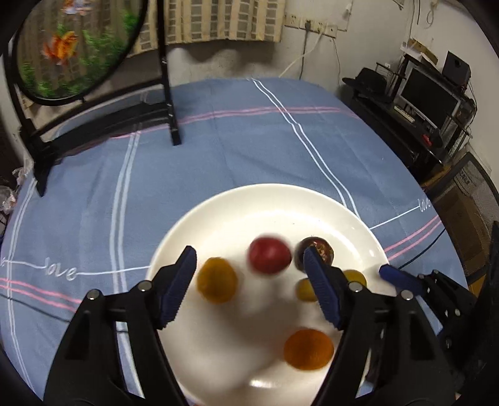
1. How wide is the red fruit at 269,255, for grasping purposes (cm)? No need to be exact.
4 centimeters
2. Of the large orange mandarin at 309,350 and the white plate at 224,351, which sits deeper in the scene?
the white plate
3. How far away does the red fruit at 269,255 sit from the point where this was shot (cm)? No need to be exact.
16 centimeters
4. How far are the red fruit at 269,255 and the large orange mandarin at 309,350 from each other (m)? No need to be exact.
0.09 meters
